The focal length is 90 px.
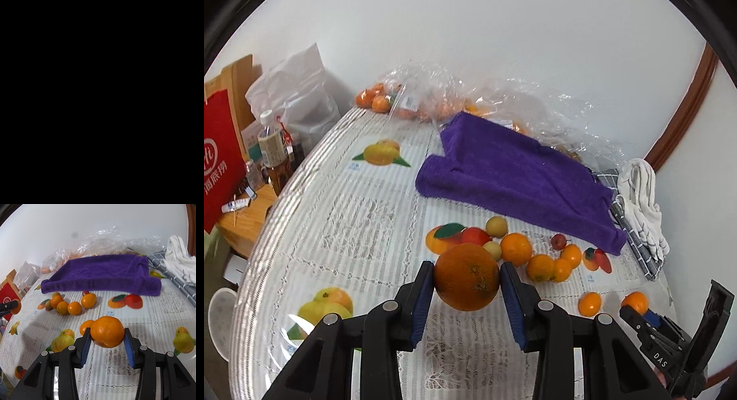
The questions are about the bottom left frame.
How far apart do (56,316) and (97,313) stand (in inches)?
4.47

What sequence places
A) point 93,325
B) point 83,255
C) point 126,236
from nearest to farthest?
point 93,325
point 126,236
point 83,255

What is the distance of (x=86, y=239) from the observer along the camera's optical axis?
428 mm

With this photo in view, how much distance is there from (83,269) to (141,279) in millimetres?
256

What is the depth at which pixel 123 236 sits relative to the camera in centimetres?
34.2

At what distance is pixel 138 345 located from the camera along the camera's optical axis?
0.073 metres

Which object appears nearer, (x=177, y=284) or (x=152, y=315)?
(x=152, y=315)

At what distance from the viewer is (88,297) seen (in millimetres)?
215

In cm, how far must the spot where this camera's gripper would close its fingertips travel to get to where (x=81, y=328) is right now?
6.1

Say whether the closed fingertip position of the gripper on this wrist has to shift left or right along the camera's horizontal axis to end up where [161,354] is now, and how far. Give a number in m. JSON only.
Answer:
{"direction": "right", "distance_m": 0.042}

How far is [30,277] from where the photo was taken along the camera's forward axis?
20.35 inches

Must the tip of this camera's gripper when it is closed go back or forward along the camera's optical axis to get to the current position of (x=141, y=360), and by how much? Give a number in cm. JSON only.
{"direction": "back", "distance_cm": 6.8}

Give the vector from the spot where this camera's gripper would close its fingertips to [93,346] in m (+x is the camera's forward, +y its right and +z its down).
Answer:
(0.028, -0.023, 0.038)

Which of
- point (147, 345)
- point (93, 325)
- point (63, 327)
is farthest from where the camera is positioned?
point (63, 327)

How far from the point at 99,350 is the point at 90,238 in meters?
0.506

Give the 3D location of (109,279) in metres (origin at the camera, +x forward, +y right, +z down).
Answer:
(0.236, 0.029, -0.059)

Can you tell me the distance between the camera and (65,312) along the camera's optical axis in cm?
21.7

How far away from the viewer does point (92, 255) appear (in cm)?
41.6

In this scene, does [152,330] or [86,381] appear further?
[152,330]

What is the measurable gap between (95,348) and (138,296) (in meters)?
0.159

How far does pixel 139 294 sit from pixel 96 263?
0.271 metres

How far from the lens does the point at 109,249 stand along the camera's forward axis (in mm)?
385

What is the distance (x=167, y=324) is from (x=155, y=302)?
62 mm

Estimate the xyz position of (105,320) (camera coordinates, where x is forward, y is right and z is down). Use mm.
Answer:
(104, 8, 21)

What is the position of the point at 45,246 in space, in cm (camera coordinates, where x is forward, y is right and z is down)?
(49.2, -37.7, -38.7)

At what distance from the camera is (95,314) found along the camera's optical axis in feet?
0.684
